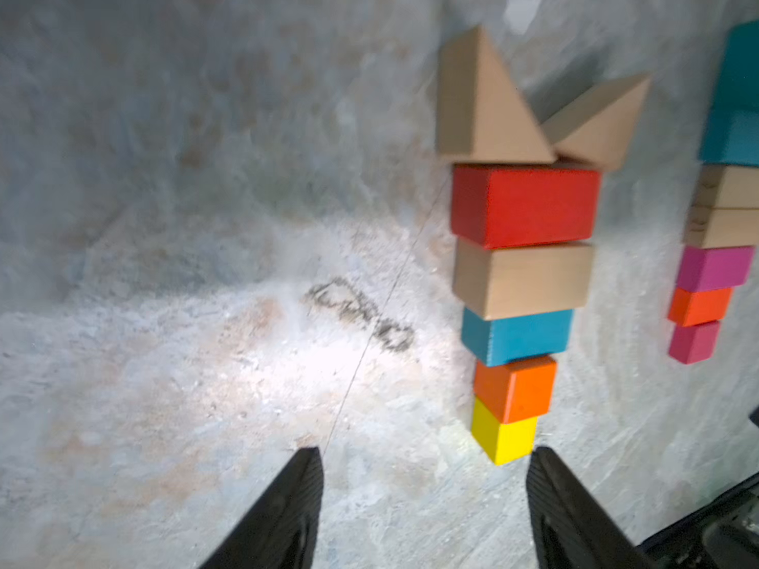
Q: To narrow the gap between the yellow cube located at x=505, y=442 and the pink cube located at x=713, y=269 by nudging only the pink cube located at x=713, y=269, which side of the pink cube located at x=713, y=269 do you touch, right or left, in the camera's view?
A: right
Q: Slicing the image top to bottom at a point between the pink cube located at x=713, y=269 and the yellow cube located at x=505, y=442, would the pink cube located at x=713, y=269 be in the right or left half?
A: right
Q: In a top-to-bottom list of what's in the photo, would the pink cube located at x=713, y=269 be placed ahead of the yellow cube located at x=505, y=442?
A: yes
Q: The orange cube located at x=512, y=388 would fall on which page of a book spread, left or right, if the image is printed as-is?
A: right
